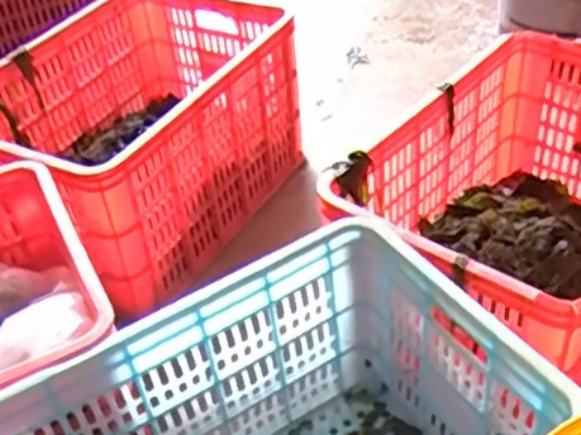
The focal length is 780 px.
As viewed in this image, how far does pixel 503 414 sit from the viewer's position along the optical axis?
78.3 centimetres

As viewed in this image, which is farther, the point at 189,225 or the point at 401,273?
the point at 189,225

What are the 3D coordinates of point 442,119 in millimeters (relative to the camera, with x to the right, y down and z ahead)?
(218, -140, 1111)

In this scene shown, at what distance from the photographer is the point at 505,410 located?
777 millimetres

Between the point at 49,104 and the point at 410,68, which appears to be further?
the point at 410,68

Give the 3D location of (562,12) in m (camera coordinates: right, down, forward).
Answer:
(0.590, -0.445, 1.679)

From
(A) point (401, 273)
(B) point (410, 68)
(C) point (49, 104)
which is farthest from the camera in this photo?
(B) point (410, 68)

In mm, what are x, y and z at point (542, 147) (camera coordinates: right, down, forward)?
(431, -120, 1321)

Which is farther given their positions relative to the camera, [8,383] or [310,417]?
[310,417]

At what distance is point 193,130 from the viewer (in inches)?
46.17

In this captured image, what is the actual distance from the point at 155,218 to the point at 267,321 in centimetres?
32.4

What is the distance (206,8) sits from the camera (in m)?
1.433

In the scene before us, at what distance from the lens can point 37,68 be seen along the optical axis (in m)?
1.335

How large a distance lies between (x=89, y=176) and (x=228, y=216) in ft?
1.145

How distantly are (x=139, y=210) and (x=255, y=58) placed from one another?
32.8 centimetres

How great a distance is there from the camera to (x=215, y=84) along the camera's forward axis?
3.857ft

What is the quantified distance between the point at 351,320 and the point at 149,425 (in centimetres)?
27.7

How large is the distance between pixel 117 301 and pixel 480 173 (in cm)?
63.1

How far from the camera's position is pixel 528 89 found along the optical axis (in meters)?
1.280

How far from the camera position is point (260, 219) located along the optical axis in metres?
1.405

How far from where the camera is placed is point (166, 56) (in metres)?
1.578

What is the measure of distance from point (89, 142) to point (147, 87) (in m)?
0.182

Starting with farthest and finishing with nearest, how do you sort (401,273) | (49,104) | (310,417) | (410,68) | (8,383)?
(410,68)
(49,104)
(310,417)
(401,273)
(8,383)
